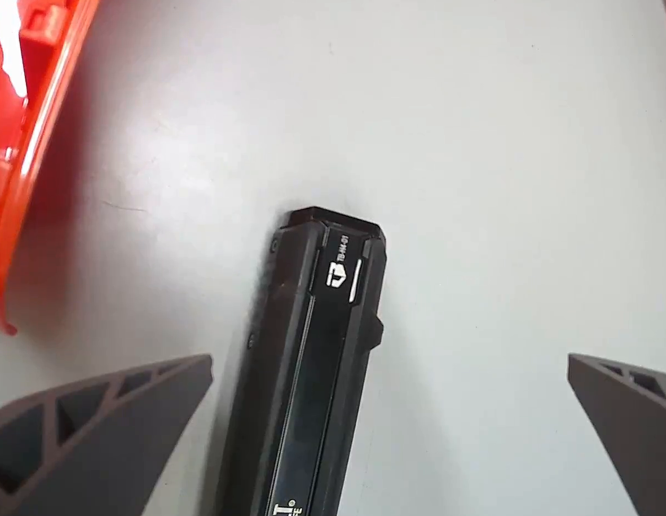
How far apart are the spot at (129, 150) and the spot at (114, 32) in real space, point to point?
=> That's roughly 3.9 cm.
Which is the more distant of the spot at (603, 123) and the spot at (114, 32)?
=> It would be the spot at (603, 123).
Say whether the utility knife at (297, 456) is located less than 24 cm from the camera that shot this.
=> Yes
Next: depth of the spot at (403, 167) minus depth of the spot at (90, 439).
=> Around 13.2 cm deeper.
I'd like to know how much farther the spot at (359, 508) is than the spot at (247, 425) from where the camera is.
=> My estimate is 3.5 cm.
